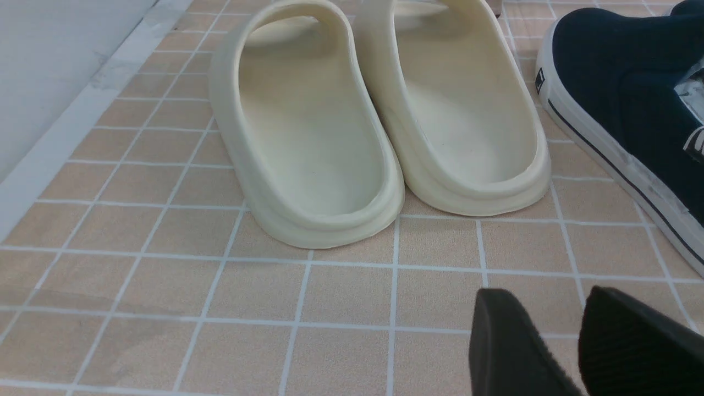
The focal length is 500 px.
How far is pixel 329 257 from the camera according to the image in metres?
0.280

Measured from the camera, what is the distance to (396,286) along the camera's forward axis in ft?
0.868

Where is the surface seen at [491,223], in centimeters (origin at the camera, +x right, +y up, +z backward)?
(8.1, -1.1, -29.4)

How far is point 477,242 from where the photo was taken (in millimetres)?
284

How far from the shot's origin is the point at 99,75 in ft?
1.439

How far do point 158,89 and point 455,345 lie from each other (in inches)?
12.69

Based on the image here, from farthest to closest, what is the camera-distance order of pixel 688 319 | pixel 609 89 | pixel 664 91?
pixel 609 89
pixel 664 91
pixel 688 319

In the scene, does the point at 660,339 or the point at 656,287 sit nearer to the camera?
the point at 660,339

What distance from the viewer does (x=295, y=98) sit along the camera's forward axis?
0.364m

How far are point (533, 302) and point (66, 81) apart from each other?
0.450m

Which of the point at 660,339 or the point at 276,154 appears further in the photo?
the point at 276,154

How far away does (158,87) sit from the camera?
420mm

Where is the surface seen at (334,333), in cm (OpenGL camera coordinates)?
(-1.0, -6.4, -24.6)

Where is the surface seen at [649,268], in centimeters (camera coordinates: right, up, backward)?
(15.8, -3.4, -26.8)

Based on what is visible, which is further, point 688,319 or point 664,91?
point 664,91

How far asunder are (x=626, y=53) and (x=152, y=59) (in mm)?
384

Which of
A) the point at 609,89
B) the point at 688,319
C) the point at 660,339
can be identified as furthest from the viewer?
the point at 609,89

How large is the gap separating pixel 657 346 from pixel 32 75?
551 mm

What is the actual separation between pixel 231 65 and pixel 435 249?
17.2 centimetres

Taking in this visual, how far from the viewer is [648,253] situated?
0.901 ft

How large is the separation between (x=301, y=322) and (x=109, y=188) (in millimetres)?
171

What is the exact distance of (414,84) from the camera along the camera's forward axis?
371mm

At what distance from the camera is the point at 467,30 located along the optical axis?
0.367m
